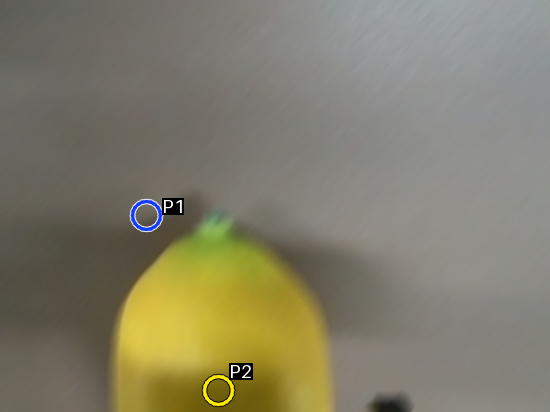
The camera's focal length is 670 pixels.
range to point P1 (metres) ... 0.197
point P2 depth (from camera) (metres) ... 0.159
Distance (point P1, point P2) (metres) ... 0.061
